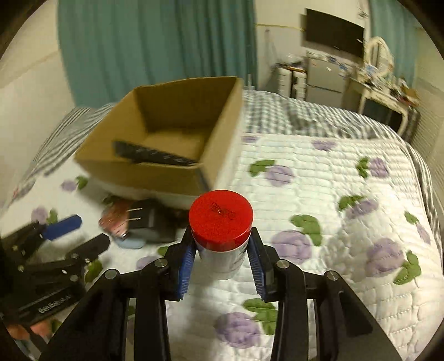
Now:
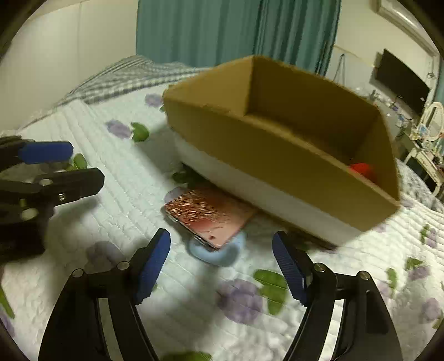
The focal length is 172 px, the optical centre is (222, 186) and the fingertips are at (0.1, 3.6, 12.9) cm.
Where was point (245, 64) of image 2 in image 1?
[129, 97]
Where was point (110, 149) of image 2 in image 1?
[65, 202]
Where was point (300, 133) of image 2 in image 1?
[189, 131]
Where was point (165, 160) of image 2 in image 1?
[98, 193]
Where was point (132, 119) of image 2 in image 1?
[76, 174]
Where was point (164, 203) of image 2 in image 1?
[98, 220]
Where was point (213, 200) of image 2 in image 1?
[122, 208]
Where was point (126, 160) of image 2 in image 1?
[76, 203]
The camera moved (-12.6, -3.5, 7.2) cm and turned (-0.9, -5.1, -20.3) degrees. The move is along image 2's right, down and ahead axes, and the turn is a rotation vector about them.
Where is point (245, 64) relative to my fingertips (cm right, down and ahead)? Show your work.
Match in image 1: (129, 97)
Lens distortion: too large to triangulate
Estimated depth ≈ 20.5 cm
Right of the camera ≈ 3.5 cm
Down from the camera ≈ -18.1 cm
Offset = (right, down, depth) − fingertips = (3.5, -18.1, 20.5) − (0.1, 3.6, 12.9) = (3.4, -21.7, 7.6) cm
If I closed now, would that point be between the fingertips? no
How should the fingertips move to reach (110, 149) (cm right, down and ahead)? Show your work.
Match in image 1: (65, 202)
Lens distortion: too large to triangulate
Estimated depth ≈ 17.2 cm
Right of the camera ≈ -13.6 cm
Down from the camera ≈ -4.4 cm
Offset = (right, down, depth) − fingertips = (-13.6, -4.4, 17.2) − (0.1, 3.6, 12.9) = (-13.7, -8.0, 4.3) cm
If I closed now, would that point be between the fingertips? no
